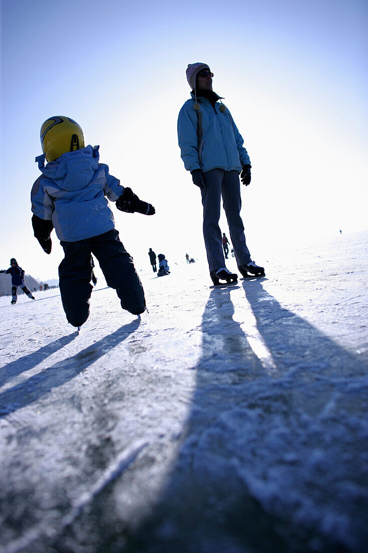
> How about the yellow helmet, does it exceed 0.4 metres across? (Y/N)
N
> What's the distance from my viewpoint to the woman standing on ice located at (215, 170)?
around 2.17 metres
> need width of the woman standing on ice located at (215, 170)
around 0.41 metres
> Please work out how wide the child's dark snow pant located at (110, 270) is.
around 0.40 metres
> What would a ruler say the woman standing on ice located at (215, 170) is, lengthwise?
around 1.54 metres
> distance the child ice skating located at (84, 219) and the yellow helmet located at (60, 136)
around 0.50 metres
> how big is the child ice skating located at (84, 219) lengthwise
around 1.07 metres
